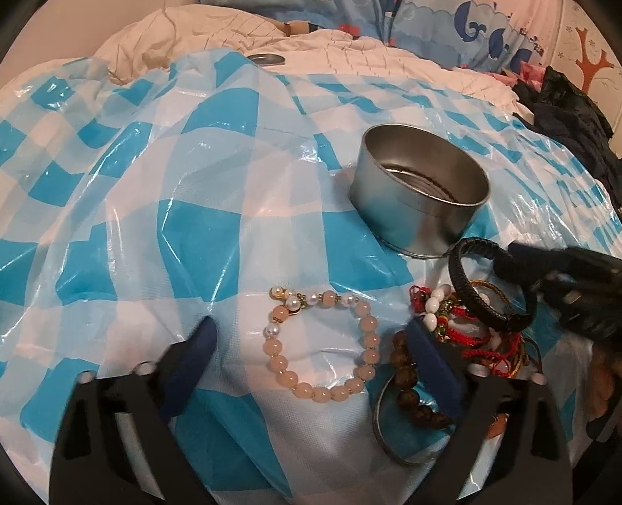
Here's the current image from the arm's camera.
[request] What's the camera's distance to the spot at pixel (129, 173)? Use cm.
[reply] About 12.1 centimetres
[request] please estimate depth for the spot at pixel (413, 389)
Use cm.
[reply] About 9.8 centimetres
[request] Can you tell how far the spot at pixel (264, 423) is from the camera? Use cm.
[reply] About 8.6 centimetres
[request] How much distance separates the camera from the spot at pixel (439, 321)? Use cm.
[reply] About 11.5 centimetres
